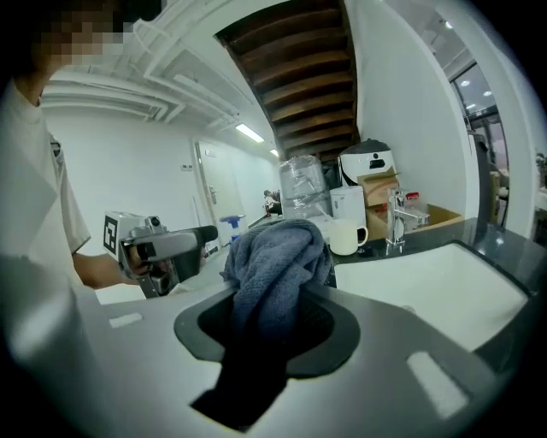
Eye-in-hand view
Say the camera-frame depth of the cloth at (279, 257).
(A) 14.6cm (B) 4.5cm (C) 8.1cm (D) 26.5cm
(C)
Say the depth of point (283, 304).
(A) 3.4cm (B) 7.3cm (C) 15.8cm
(B)
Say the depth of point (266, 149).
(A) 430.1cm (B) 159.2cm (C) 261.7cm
(A)
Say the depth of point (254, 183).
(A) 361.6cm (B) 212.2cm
(A)
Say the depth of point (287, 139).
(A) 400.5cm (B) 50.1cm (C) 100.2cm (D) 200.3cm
(D)
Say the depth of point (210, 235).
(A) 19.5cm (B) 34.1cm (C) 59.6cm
(A)
